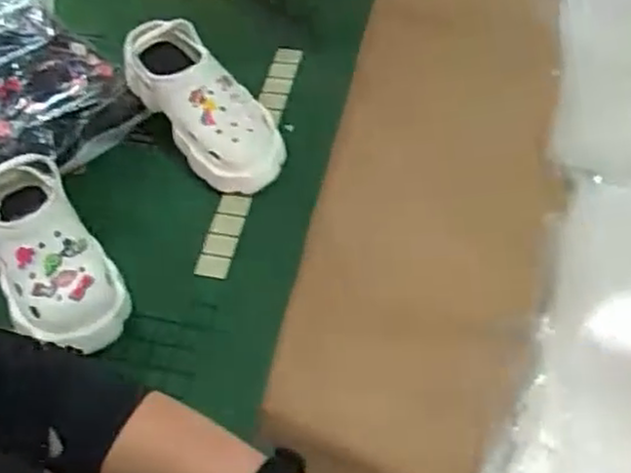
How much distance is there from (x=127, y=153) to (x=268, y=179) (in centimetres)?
20.3

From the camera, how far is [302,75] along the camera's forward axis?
3.232 feet

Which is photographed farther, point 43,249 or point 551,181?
point 551,181

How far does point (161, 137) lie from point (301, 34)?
0.341m

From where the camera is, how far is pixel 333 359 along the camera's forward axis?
760mm

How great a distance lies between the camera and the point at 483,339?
28.94 inches

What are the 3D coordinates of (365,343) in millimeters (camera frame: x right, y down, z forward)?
(54, 116, 763)

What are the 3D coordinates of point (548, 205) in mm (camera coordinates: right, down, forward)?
(278, -37, 845)

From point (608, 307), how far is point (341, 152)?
1.344 ft

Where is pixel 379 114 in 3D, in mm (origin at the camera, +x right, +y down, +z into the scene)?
(91, -173, 1003)

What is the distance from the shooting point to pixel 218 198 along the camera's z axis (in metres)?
0.882

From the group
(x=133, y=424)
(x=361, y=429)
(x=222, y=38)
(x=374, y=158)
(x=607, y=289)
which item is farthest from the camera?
(x=222, y=38)

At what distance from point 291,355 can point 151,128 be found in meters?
0.366

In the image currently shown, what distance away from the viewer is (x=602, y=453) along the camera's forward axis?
65.7 centimetres

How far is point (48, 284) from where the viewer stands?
29.57 inches

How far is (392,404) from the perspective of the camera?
734 mm

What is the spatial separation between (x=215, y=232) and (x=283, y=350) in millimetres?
180

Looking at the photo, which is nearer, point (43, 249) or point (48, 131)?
point (43, 249)

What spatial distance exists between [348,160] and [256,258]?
235 mm

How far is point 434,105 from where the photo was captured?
96.2cm

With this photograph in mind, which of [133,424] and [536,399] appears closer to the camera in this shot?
[133,424]

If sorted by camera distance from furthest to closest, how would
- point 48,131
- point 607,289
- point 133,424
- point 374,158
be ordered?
point 374,158 > point 48,131 > point 607,289 > point 133,424

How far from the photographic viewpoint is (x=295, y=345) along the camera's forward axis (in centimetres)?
76.9
